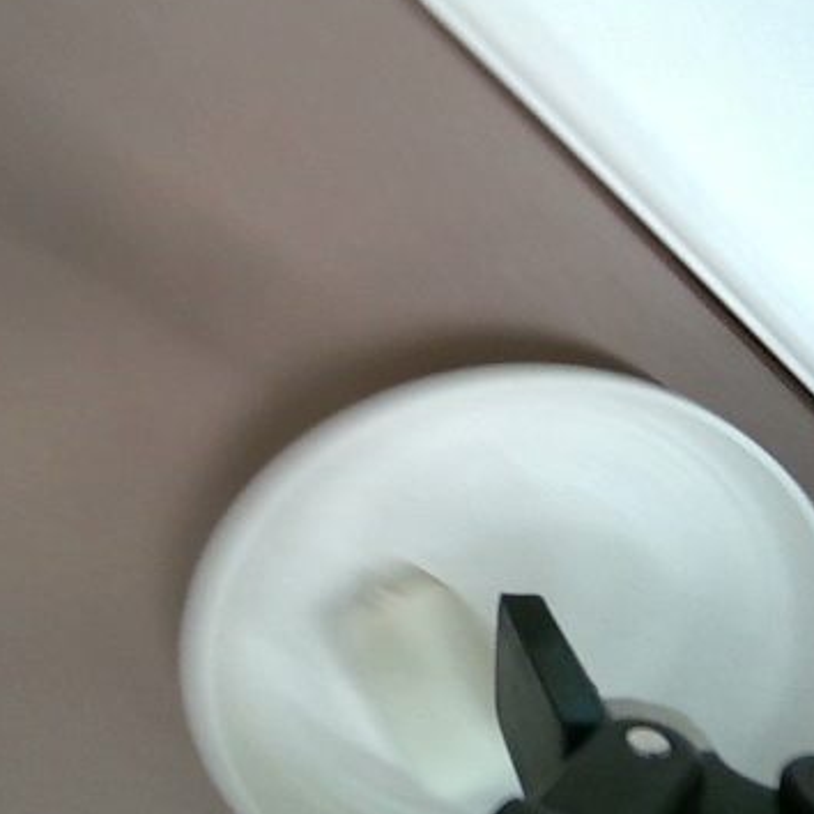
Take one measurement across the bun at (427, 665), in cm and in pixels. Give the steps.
True span ≈ 7.3 cm
Edge pixels: (375, 577), (494, 779)
Apparent span = √((494 − 375)² + (779 − 577)²) = 234 px
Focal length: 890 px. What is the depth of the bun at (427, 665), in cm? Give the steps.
Distance = focal length × true span / apparent span = 890 × 7.3 / 234 = 27.8 cm
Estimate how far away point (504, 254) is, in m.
0.263
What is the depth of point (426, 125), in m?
0.254
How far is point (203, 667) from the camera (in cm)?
27.2
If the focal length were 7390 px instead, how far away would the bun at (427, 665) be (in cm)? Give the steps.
Distance = focal length × true span / apparent span = 7390 × 7.3 / 234 = 230.5 cm
